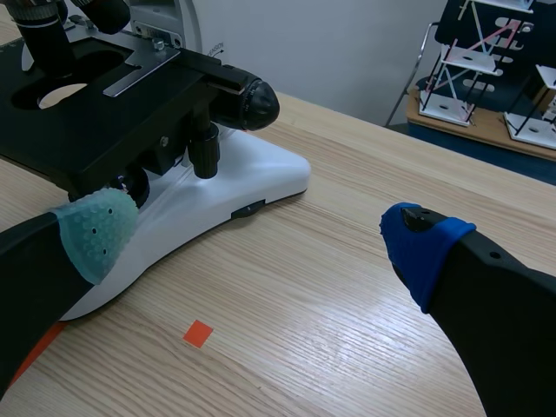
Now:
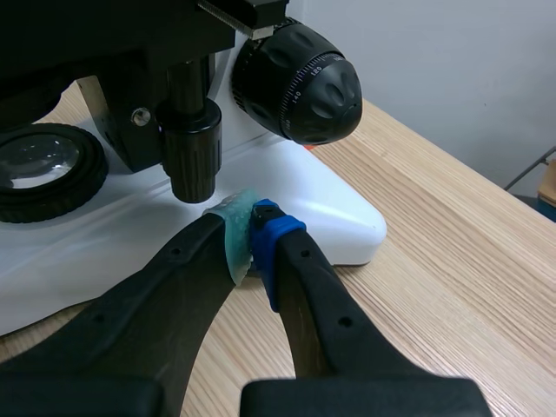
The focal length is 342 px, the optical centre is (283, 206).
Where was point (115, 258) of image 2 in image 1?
[172, 225]
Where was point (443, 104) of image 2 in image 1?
[320, 66]
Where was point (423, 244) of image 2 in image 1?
[333, 170]
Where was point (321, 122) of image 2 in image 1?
[262, 117]
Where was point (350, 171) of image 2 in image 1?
[275, 140]
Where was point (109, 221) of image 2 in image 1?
[162, 204]
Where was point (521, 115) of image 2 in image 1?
[380, 61]
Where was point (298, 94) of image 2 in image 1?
[247, 106]
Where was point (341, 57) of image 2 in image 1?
[261, 81]
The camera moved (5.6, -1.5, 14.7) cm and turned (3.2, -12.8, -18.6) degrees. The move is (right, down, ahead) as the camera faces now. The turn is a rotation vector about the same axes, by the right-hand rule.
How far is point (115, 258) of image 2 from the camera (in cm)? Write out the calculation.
In image 1: (172, 225)
Lens distortion: small
Without the rotation = (172, 225) rotated by (-3.2, 12.8, 18.6) degrees = (247, 220)
Disparity in x = 247 − 115 = 132 px
Pixels from centre = 247 − 283 = -36 px
Depth = (focal length × move right − pixels from centre × move ahead) / disparity = (342 × 5.6 − (-36) × 14.7) / 132 = (1915.2 − (-529.2)) / 132 = 2444.4 / 132 = 18.5 cm
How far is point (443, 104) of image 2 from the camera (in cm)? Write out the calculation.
In image 1: (320, 66)
Lens distortion: small
Without the rotation = (320, 66) rotated by (-3.2, 12.8, 18.6) degrees = (440, 112)
Disparity in y = 112 − 104 = 8 px, too small to triangulate
Estimated depth ≈ 104.2 cm
